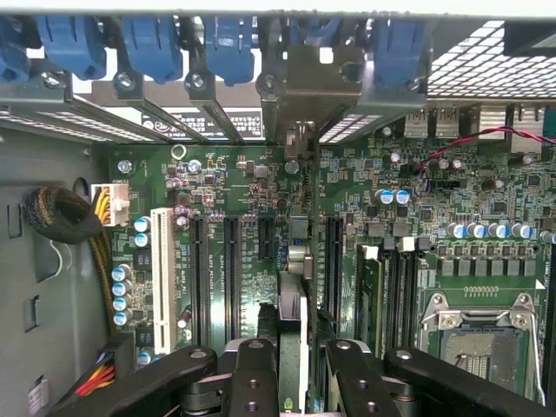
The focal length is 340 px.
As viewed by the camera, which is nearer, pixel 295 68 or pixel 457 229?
pixel 295 68

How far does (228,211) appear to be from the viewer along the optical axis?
20.8cm

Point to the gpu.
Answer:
[291, 299]

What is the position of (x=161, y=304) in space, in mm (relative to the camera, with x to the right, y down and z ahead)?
(-68, 54, 200)

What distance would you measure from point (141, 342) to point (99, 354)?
2.4cm

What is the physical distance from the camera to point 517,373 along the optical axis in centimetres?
21.8

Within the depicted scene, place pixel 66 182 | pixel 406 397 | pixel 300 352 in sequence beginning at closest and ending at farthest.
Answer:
pixel 406 397, pixel 300 352, pixel 66 182

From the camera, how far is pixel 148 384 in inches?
3.27

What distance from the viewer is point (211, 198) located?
0.678 ft

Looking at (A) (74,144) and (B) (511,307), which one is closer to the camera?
(A) (74,144)

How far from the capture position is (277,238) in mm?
209

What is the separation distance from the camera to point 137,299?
0.21m

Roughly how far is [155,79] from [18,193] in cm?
9.7

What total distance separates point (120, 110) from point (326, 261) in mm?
139

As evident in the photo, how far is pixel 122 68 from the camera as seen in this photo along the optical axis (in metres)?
0.09

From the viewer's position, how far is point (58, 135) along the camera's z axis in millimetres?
155

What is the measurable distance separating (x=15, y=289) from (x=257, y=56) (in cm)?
13.7

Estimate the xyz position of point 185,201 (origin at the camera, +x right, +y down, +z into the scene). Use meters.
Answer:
(-0.055, -0.006, 0.206)
